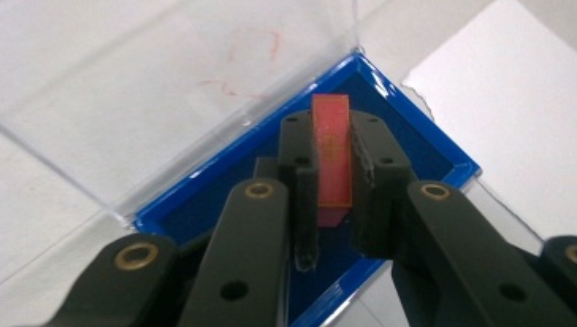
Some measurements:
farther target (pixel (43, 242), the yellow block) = not in the image
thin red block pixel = (332, 162)
